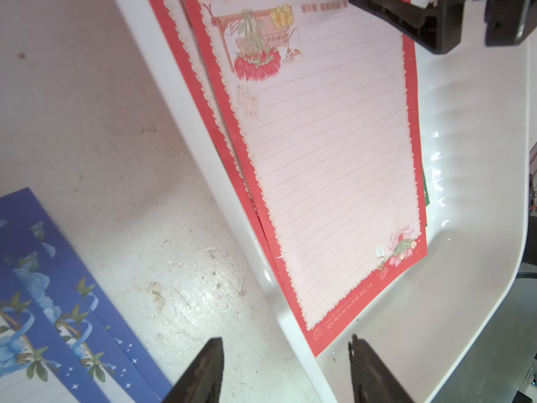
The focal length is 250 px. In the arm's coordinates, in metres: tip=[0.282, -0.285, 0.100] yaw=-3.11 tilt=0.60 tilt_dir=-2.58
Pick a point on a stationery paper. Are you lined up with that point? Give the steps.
Stationery paper: pixel (67, 304)
Going straight down, the gripper lands at: (220, 272)
Offset right in the picture ≈ -0.079 m
Offset up in the picture ≈ 0.000 m
Picture right, in the arm's axes = (cos(yaw), sin(yaw)) = (cos(-3.11), sin(-3.11)) = (-1.000, -0.032)
Picture up, in the arm's axes = (-sin(yaw), cos(yaw)) = (0.032, -1.000)
Move = offset right × picture right + offset up × picture up = -0.079 × (-1.000, -0.032) + 0.000 × (0.032, -1.000) = (0.079, 0.003) m
Goal = tip + move = (0.282, -0.285) + (0.079, 0.003) = (0.361, -0.282) m
Length of the move = √(0.079² + 0.003²) = 0.079 m
Lined up (within 0.02 m)? 0.079 ≥ 0.02, so no
